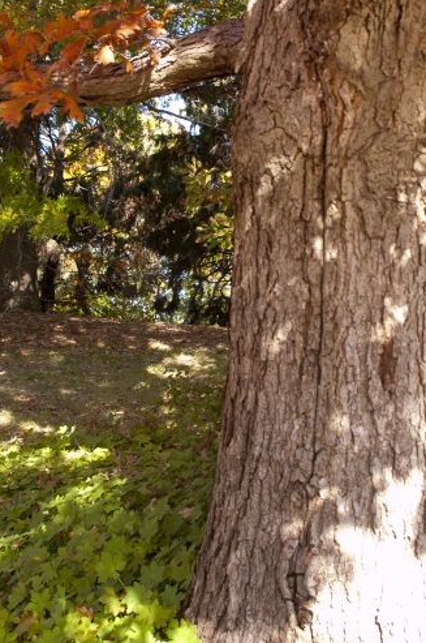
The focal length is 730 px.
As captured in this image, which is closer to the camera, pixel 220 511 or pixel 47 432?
pixel 220 511

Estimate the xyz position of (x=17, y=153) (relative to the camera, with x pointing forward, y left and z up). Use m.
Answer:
(11.19, 2.98, 2.57)

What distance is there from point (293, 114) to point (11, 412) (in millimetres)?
5763

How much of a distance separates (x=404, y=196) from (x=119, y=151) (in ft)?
42.8

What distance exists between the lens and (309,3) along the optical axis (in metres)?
2.75

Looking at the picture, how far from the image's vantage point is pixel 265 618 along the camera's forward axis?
2.74 meters

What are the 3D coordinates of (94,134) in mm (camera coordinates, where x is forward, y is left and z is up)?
(15327, 2491, 3916)

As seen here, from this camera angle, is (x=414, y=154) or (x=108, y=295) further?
(x=108, y=295)

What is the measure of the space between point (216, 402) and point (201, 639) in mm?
3634

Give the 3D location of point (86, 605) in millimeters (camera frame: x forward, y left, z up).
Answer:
(3204, 541, -1217)

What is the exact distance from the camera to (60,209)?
9.44 m

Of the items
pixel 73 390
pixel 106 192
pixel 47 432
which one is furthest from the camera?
pixel 106 192

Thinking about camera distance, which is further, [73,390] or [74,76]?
[73,390]

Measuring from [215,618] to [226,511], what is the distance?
39cm

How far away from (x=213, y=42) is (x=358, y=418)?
2000mm

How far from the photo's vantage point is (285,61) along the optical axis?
112 inches

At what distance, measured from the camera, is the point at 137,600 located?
3.06 meters

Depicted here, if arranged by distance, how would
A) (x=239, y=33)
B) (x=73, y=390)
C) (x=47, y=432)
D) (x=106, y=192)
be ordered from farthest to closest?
(x=106, y=192), (x=73, y=390), (x=47, y=432), (x=239, y=33)

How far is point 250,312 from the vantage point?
117 inches

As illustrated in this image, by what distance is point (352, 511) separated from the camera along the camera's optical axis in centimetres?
272

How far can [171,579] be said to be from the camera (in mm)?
3206

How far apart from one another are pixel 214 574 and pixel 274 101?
1.88 metres

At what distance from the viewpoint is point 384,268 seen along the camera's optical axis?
9.19 ft
